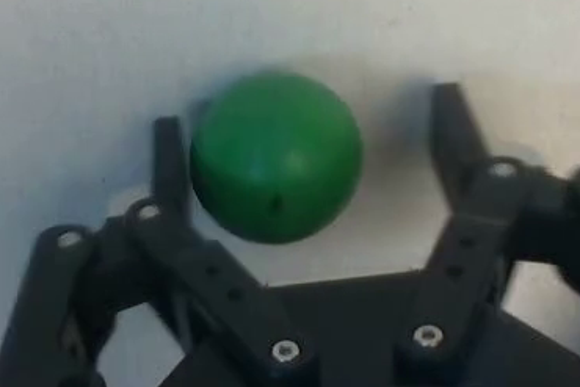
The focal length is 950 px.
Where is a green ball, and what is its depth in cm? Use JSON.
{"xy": [278, 146], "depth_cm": 22.2}
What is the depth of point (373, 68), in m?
0.250
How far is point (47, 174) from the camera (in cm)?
27.3
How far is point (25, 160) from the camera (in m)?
0.270
